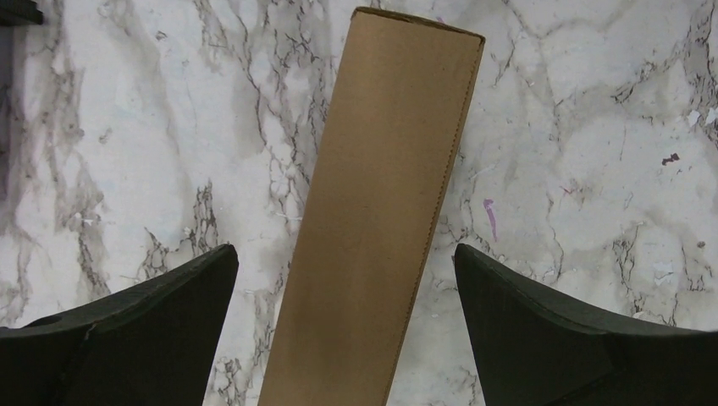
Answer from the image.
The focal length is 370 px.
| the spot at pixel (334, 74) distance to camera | 23.1 cm |
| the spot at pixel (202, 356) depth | 11.7 cm |
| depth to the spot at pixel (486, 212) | 22.6 cm |
